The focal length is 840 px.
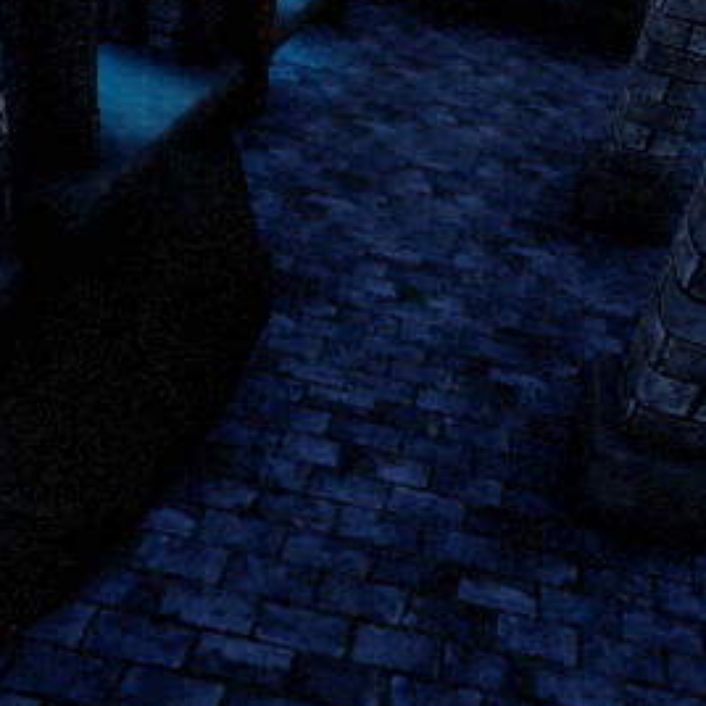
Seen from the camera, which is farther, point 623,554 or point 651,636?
point 623,554

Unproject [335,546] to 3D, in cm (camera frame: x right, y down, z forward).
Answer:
(-4, 83, 383)

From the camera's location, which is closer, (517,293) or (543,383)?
(543,383)

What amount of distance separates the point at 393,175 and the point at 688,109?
233 cm

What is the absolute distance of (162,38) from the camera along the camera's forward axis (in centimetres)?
593

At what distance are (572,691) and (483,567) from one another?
2.12ft

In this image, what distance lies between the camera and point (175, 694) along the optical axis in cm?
327

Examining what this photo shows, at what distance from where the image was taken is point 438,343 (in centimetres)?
503

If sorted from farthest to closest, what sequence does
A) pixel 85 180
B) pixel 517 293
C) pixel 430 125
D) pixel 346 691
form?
pixel 430 125 > pixel 517 293 > pixel 85 180 > pixel 346 691

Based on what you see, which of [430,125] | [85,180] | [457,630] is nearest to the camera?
[457,630]

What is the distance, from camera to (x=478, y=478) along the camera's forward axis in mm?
4233

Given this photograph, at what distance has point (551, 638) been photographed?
3.57 metres

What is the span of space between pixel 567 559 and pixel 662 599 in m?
0.46

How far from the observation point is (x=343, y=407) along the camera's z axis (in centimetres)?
451

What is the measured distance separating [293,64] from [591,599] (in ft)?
19.9

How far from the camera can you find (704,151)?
8158mm

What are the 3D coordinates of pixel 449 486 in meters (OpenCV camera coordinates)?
(0.50, 0.64, 4.17)

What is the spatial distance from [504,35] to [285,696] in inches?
346

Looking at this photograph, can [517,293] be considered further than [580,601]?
Yes

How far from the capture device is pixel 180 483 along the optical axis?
4.01 meters

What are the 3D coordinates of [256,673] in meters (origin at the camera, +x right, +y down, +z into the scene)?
(-0.32, 1.17, 3.36)

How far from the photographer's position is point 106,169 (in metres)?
4.83

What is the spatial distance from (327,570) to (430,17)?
822 centimetres
